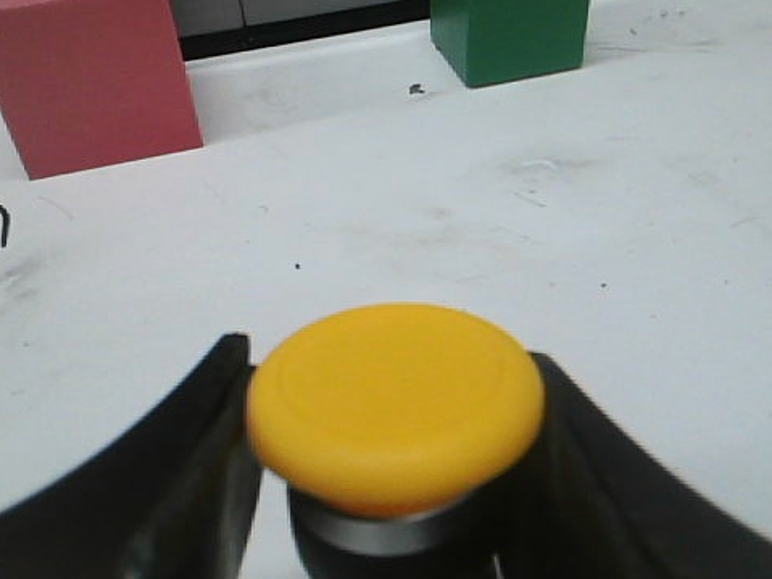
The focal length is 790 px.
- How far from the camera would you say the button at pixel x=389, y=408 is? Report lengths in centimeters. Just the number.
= 9.3
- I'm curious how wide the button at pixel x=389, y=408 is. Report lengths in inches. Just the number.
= 1.4
